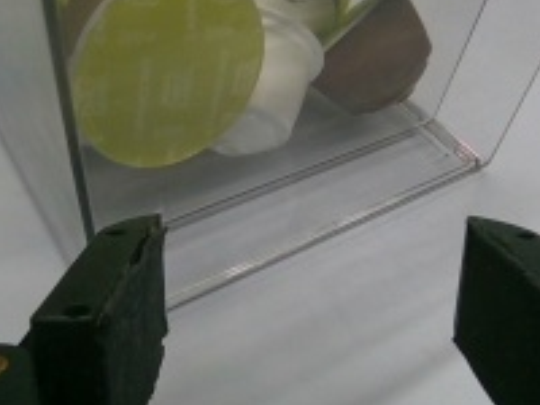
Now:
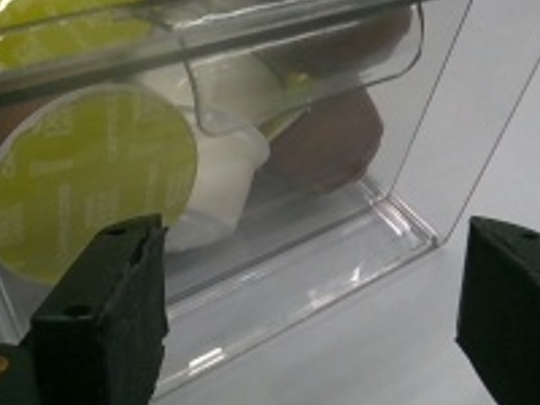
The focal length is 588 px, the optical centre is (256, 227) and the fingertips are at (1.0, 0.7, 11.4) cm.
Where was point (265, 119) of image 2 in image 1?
[322, 28]
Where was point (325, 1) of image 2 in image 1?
out of view
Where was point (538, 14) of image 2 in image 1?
out of view
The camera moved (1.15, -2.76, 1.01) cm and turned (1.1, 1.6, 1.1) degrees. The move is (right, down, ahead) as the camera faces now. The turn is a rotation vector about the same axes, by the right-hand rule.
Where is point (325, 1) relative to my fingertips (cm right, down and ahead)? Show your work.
Same point in image 1: out of view, so can't triangulate
Estimated depth: about 11.0 cm
Right of the camera = (x - centre x) * depth / focal length = (325 - 256) * 11.0 / 588 = 1.3 cm
Down from the camera = (y - centre y) * depth / focal length = (1 - 227) * 11.0 / 588 = -4.2 cm
Offset = (right, down, depth) - fingertips = (1.3, -4.2, 11.0) - (1.0, 0.7, 11.4) = (0.3, -4.9, -0.4) cm
Would the fingertips close on that exact spot? no
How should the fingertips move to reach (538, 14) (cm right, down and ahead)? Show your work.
Same point in image 1: out of view, so can't triangulate
Estimated depth: about 15.1 cm
Right of the camera = (x - centre x) * depth / focal length = (538 - 256) * 15.1 / 588 = 7.2 cm
Down from the camera = (y - centre y) * depth / focal length = (14 - 227) * 15.1 / 588 = -5.5 cm
Offset = (right, down, depth) - fingertips = (7.2, -5.5, 15.1) - (1.0, 0.7, 11.4) = (6.2, -6.2, 3.7) cm
Would the fingertips close on that exact spot? no
